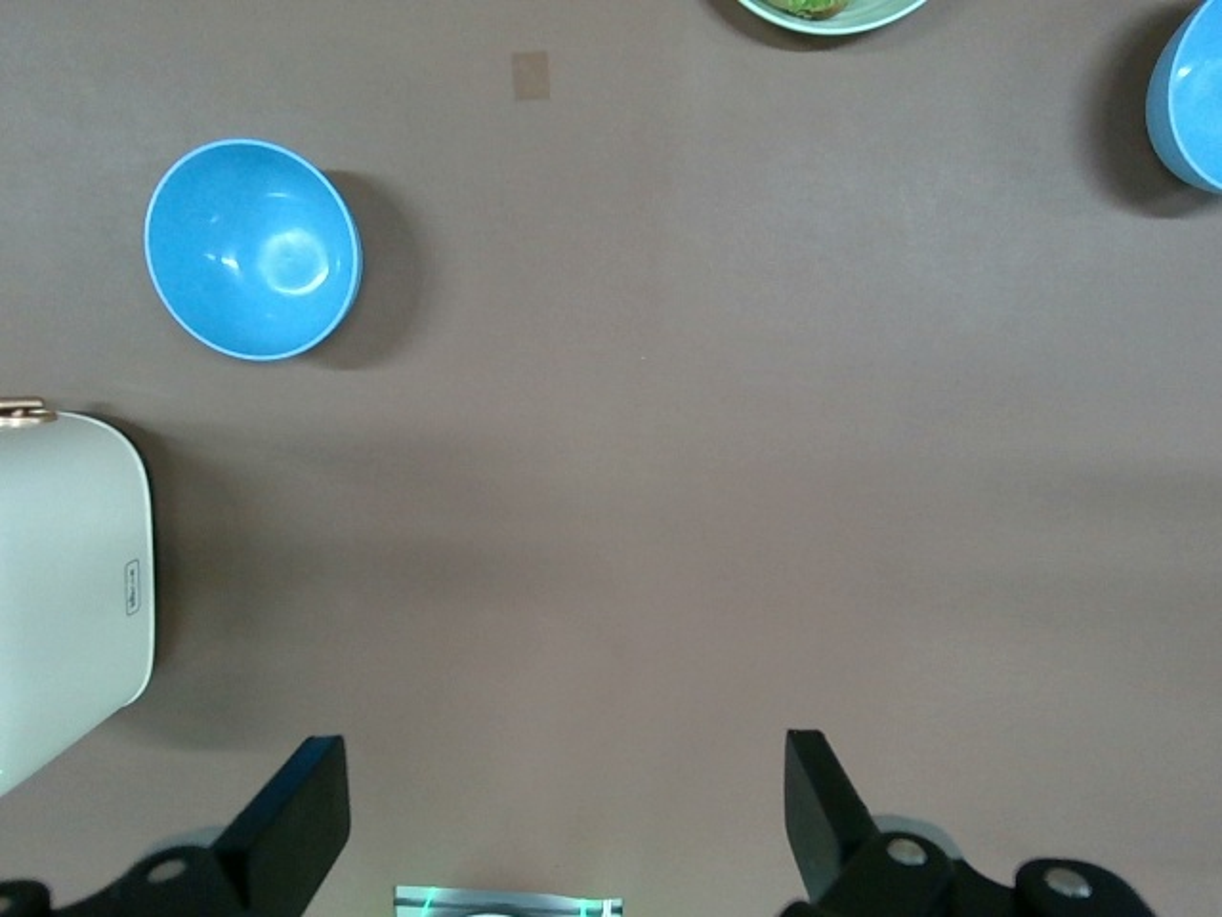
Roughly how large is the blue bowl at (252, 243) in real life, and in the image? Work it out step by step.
Physical span ≈ 13.2 cm
Edges: (179, 322), (323, 177)
Span in pixels = √((323 - 179)² + (322 - 177)²) = 204 px
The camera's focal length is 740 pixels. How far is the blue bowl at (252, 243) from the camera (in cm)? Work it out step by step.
Depth = focal length · physical span / span in pixels = 740 · 13.2 / 204 = 47.9 cm
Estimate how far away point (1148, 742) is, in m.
0.59
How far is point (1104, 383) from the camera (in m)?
0.53
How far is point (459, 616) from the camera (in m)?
0.57
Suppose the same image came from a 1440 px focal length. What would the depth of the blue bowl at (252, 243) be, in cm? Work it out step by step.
Depth = focal length · physical span / span in pixels = 1440 · 13.2 / 204 = 93.2 cm
